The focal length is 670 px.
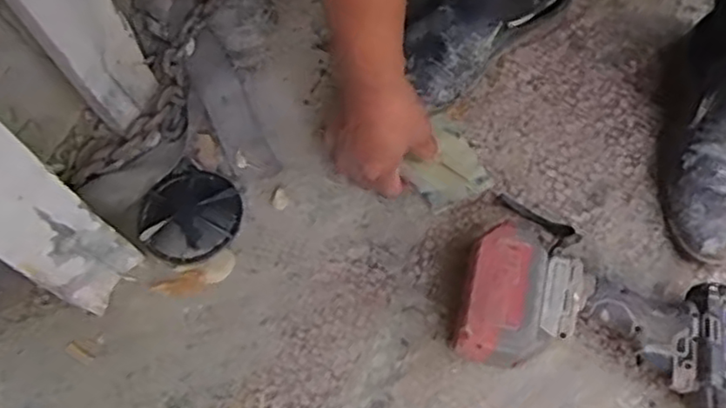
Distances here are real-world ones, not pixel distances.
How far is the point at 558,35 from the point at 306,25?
0.299 meters

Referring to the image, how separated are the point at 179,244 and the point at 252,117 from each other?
0.173 meters

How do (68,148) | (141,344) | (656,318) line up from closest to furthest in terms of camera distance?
(656,318) < (141,344) < (68,148)

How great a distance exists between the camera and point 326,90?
776 mm

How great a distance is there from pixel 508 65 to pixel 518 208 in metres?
0.181

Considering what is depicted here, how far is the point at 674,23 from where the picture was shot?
2.600 feet

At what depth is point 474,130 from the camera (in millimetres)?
747

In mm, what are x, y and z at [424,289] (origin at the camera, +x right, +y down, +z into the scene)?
(62, 86, 674)

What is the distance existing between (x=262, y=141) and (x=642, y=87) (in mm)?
432

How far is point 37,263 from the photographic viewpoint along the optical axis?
58.2 cm

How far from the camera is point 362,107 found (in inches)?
22.46

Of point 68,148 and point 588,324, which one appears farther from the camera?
point 68,148

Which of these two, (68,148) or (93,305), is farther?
(68,148)

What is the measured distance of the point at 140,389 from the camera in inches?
25.49

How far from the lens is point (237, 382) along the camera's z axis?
64.5 centimetres

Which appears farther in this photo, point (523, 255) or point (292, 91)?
point (292, 91)

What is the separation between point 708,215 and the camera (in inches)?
25.78

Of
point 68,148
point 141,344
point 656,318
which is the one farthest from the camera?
point 68,148

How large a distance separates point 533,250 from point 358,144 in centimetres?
18.6

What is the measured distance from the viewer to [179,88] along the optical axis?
76.3cm

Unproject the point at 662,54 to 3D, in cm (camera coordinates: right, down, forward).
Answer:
(34.3, -17.1, 77.2)

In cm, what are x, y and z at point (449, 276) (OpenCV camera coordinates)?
(8.8, 7.3, 67.8)

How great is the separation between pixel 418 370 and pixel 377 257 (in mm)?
121
